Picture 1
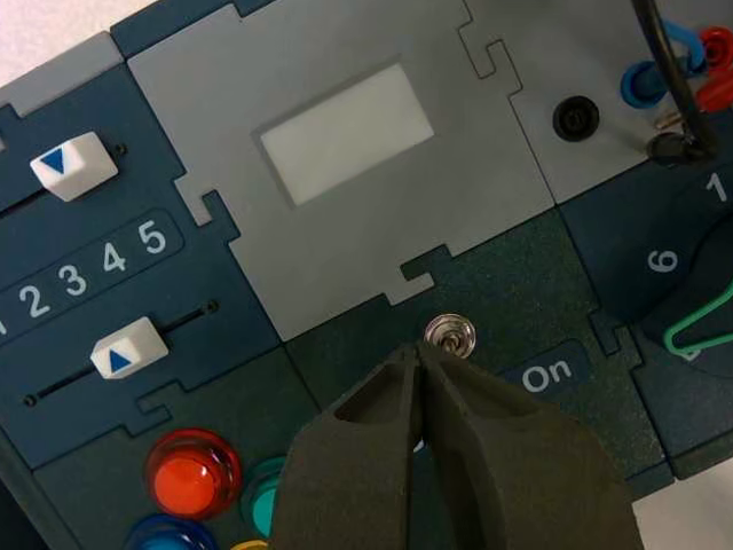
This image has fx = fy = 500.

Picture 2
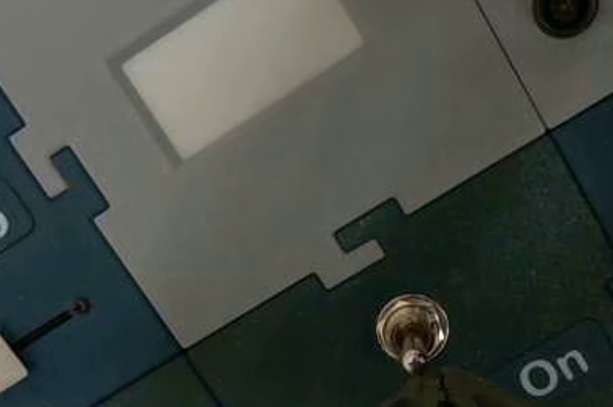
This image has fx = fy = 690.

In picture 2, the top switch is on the right.
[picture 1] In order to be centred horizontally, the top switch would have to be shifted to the right.
